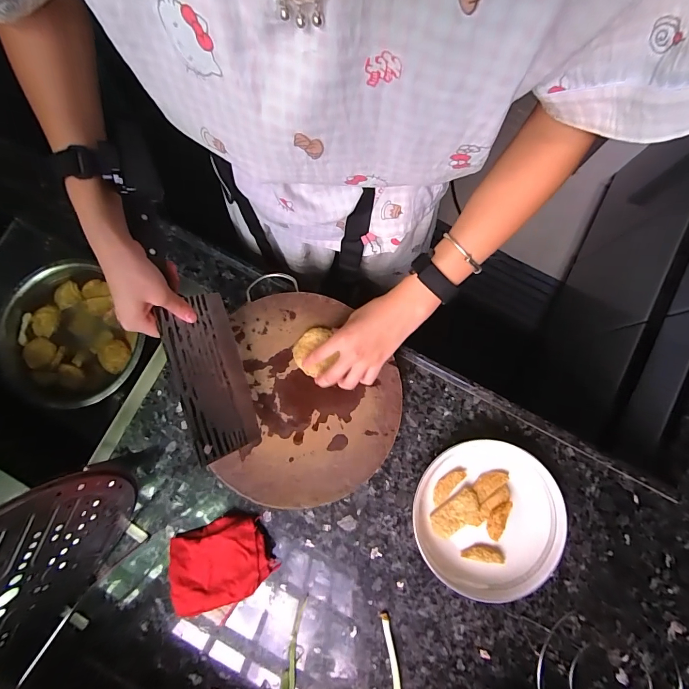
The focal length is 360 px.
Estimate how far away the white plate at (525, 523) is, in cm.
50.3
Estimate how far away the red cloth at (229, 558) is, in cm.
49.6
